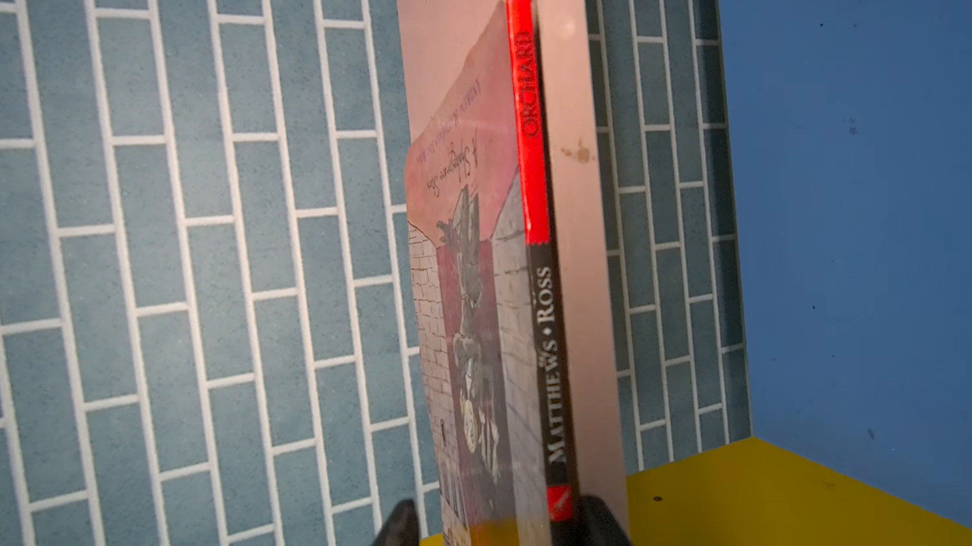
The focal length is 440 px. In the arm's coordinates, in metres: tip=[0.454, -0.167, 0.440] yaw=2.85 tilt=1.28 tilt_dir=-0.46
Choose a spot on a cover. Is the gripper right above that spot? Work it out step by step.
Cover: at (478, 195)
Spot straight below the gripper: (534, 493)
Offset right in the picture ~ -0.037 m
Offset up in the picture ~ 0.056 m
Picture right, in the arm's axes = (cos(yaw), sin(yaw)) = (cos(2.85), sin(2.85)) = (-0.958, 0.287)
Picture up, in the arm's axes = (-sin(yaw), cos(yaw)) = (-0.287, -0.958)
Move = offset right * picture right + offset up * picture up = -0.037 * (-0.958, 0.287) + 0.056 * (-0.287, -0.958) = (0.019, -0.064) m
Target = tip + move = (0.454, -0.167) + (0.019, -0.064) = (0.473, -0.231) m
Distance to move = sqrt(0.019**2 + (-0.064)**2) = 0.067 m
Lined up (within 0.02 m)? 0.067 >= 0.02, so no
